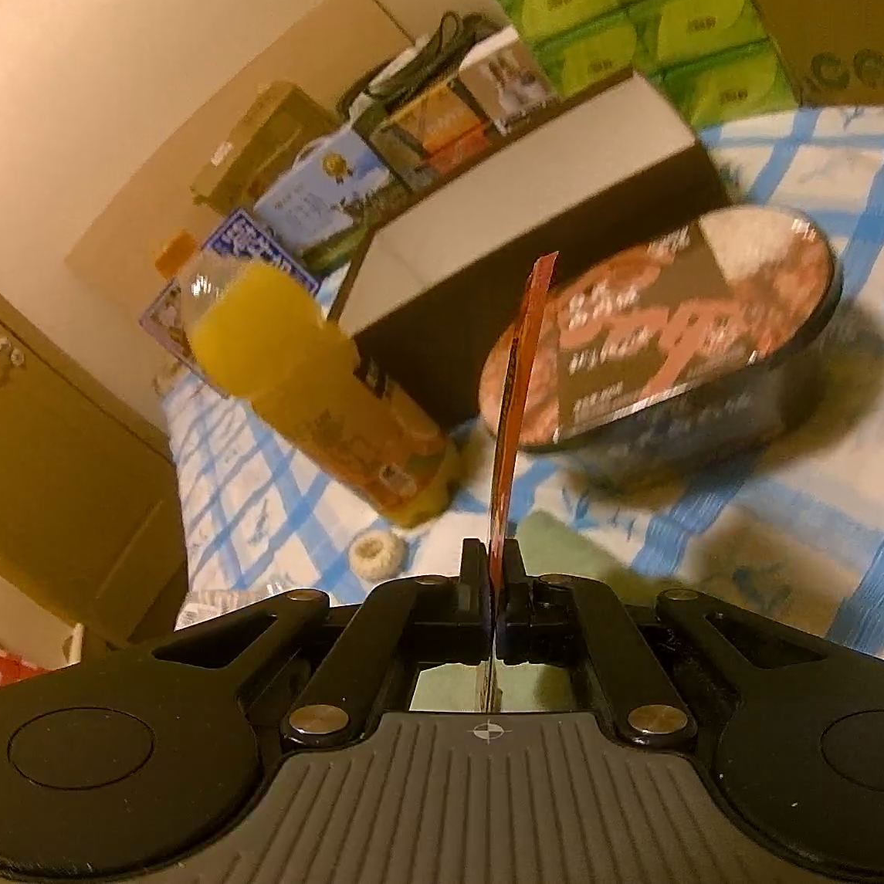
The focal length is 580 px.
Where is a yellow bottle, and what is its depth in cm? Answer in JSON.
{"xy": [263, 342], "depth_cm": 34.4}
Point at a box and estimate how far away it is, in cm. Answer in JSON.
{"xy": [701, 18], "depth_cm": 44.8}
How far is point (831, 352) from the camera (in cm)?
30.0
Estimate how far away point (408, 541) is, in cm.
44.0
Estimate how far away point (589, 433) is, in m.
0.27
